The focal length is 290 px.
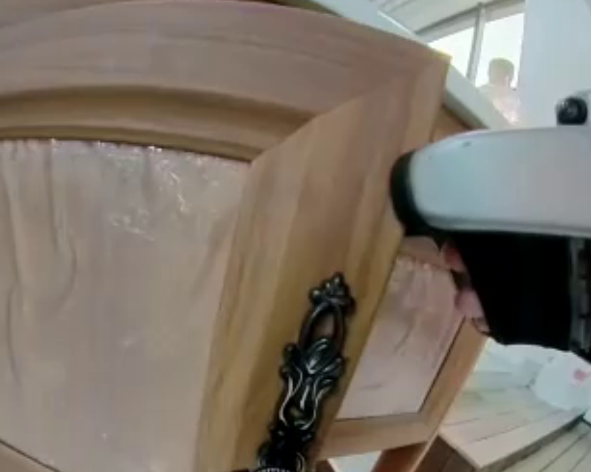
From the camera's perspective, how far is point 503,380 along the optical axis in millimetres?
1212

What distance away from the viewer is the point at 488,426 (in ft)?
2.507

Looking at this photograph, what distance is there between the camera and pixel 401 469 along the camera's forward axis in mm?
337

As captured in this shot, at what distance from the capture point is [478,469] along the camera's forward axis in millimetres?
531

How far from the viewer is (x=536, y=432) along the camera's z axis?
31.34 inches

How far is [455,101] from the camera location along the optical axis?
239mm
